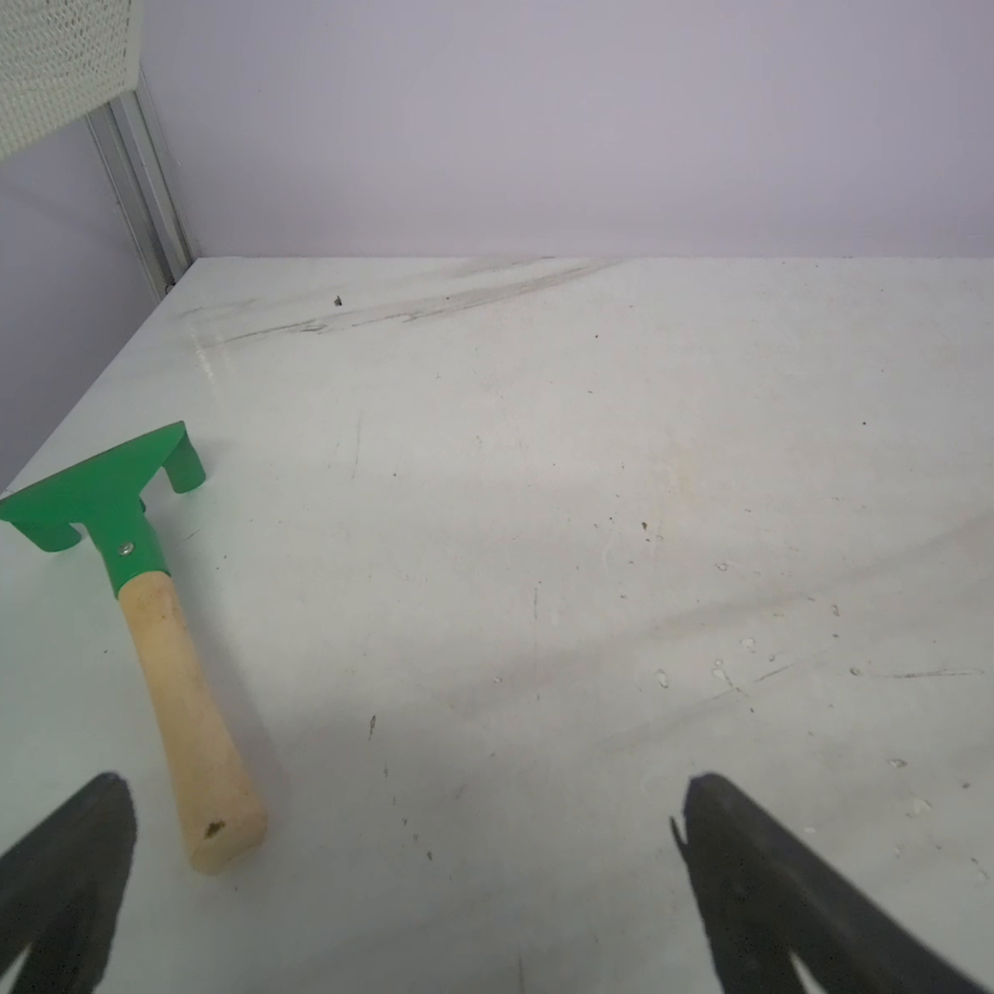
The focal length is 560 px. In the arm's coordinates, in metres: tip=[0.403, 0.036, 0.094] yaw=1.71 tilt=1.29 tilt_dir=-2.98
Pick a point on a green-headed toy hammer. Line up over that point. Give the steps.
Green-headed toy hammer: pixel (88, 494)
Where the gripper would land: (439, 920)
Gap right in the picture ≈ -0.126 m
Gap up in the picture ≈ 0.119 m
Picture right, in the arm's axes = (cos(yaw), sin(yaw)) = (cos(1.71), sin(1.71)) = (-0.139, 0.990)
Picture up, in the arm's axes = (-sin(yaw), cos(yaw)) = (-0.990, -0.139)
Move = gap right × picture right + gap up × picture up = -0.126 × (-0.139, 0.990) + 0.119 × (-0.990, -0.139) = (-0.100, -0.141) m
Goal = tip + move = (0.403, 0.036) + (-0.100, -0.141) = (0.303, -0.105) m
Length of the move = √((-0.100)² + (-0.141)²) = 0.173 m
Lined up already (within 0.02 m)? 0.173 ≥ 0.02, so no
